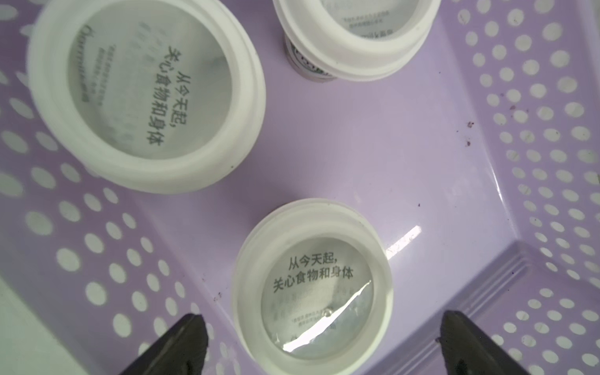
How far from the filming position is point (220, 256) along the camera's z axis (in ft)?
0.563

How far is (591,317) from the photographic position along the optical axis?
189 millimetres

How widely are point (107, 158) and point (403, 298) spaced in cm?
21.1

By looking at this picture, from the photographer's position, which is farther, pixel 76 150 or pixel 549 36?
pixel 549 36

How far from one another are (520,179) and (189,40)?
9.36 inches

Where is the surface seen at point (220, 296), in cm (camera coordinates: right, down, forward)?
(-5.0, 6.5, 17.6)

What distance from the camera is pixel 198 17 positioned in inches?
3.45

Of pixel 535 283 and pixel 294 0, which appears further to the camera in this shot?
pixel 535 283

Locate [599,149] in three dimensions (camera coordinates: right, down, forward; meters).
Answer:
(0.172, -0.020, 0.142)

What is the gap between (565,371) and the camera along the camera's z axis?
0.181 meters

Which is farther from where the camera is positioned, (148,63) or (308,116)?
(308,116)

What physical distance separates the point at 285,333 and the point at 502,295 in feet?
0.753

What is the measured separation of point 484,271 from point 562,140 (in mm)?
119

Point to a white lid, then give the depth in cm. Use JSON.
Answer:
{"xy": [312, 291], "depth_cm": 10.9}

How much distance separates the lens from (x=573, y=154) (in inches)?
6.11

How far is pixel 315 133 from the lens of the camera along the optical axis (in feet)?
0.574

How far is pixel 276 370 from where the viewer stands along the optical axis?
107 mm

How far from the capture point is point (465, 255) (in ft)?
0.721
